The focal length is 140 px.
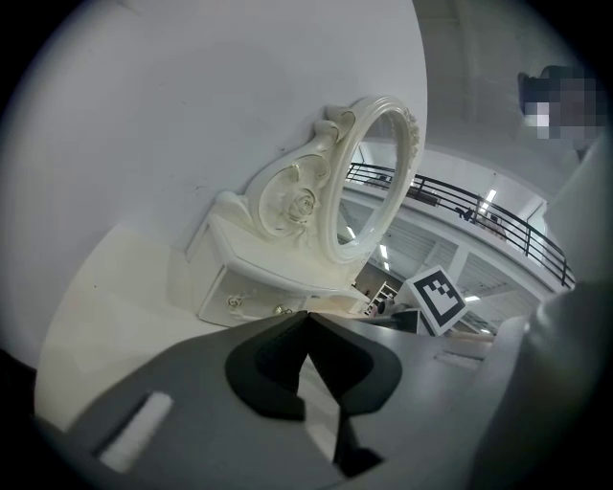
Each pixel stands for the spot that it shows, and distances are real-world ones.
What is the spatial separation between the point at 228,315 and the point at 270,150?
26.1 centimetres

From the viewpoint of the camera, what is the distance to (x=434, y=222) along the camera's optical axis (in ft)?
7.54

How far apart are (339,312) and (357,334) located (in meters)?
0.52

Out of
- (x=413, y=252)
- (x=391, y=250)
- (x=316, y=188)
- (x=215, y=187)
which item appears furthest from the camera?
(x=391, y=250)

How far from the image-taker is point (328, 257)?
1.446 ft

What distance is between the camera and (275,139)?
22.2 cm

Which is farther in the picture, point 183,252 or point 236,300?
point 183,252

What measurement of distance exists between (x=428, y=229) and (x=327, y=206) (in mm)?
3114

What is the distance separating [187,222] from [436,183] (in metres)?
4.63

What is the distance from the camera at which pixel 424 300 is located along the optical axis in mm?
112

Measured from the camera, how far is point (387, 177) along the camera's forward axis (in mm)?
3301

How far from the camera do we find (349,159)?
11.39 inches

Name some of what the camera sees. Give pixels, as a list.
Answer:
- black railing [461, 206]

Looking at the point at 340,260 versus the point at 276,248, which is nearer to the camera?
the point at 276,248

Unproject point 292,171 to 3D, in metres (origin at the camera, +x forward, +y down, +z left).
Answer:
(0.232, -0.125, 0.024)

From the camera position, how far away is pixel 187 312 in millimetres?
121

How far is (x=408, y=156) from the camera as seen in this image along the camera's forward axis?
1.764 ft

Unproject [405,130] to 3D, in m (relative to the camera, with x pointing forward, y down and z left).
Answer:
(0.443, -0.482, -0.418)
